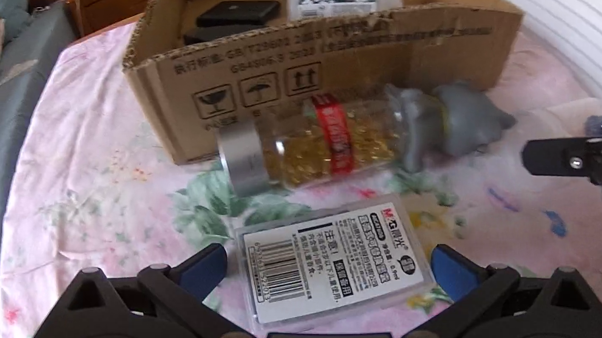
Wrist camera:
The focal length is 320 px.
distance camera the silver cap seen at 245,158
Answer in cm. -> Roughly 14.2 centimetres from the viewpoint.
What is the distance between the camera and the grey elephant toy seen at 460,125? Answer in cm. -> 16.1 centimetres.
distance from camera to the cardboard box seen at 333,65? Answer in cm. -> It's about 16.2 centimetres away.
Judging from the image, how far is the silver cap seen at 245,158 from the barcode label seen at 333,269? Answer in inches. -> Estimated: 2.7 inches.
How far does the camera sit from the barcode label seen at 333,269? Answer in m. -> 0.150 metres or so.
